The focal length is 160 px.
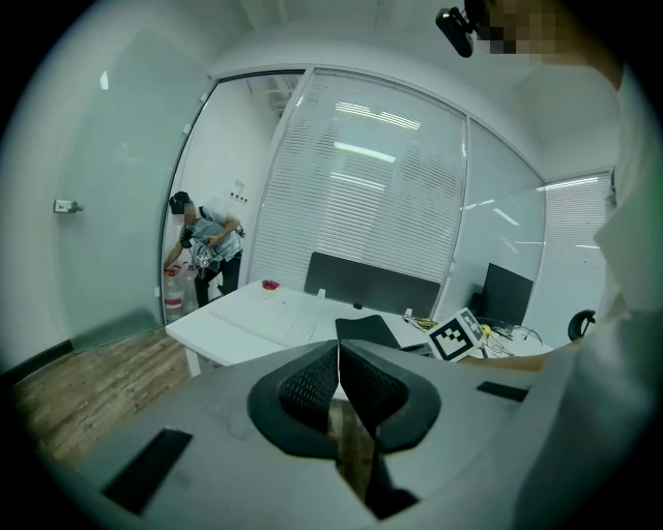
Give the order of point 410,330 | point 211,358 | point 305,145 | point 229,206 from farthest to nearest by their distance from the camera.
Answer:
point 229,206, point 305,145, point 410,330, point 211,358

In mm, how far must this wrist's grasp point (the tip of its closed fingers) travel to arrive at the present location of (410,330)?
745

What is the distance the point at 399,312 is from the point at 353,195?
0.72 metres

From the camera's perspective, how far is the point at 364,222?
0.83 m

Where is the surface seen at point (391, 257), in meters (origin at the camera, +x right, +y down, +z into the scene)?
(0.330, -0.041, 0.855)

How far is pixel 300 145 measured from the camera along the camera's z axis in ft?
2.54

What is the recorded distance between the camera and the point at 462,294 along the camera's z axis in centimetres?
87.5

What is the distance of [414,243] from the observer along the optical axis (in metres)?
0.84

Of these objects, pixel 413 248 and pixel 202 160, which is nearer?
pixel 413 248

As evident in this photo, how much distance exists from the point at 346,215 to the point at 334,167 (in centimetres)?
29.1

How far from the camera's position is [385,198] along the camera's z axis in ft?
2.67

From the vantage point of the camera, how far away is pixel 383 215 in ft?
2.71

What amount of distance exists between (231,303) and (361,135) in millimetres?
1099

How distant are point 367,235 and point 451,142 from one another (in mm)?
918

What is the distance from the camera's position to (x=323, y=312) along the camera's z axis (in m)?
0.70

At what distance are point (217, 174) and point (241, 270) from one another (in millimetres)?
1513

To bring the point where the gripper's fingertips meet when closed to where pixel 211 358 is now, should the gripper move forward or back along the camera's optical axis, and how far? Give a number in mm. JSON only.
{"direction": "forward", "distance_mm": 182}

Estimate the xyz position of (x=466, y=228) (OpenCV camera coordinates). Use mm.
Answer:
(869, -236, 820)

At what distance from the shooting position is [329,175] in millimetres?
801

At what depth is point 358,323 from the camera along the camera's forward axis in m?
0.66

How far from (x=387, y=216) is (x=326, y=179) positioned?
399 millimetres

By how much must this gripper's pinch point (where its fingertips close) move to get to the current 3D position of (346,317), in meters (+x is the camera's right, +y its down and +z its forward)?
(0.055, 0.191, 0.588)

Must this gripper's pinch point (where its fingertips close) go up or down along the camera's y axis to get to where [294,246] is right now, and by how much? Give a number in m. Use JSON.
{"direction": "up", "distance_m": 0.151}

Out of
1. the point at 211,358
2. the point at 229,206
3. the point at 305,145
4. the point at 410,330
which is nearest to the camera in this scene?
the point at 211,358

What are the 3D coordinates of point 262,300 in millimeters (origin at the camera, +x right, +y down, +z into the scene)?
(-307, 159, 641)

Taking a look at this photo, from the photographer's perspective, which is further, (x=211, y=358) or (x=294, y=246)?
(x=294, y=246)

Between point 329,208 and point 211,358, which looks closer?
point 211,358
